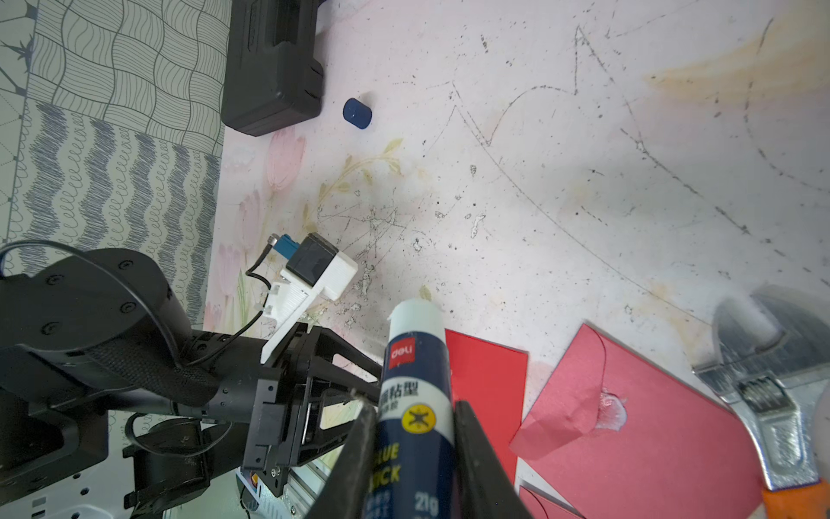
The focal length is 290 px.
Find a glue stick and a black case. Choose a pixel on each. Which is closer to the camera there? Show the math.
Glue stick: at (413, 463), depth ≈ 7.0 cm
Black case: at (272, 96), depth ≈ 37.3 cm
Depths: 7.0 < 37.3
Closer to the camera: glue stick
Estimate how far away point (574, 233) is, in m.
0.22
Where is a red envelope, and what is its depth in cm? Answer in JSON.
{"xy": [678, 467], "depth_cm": 17.5}
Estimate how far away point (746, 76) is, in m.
0.17
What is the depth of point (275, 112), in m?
0.40
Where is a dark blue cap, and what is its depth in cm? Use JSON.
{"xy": [355, 110], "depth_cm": 33.6}
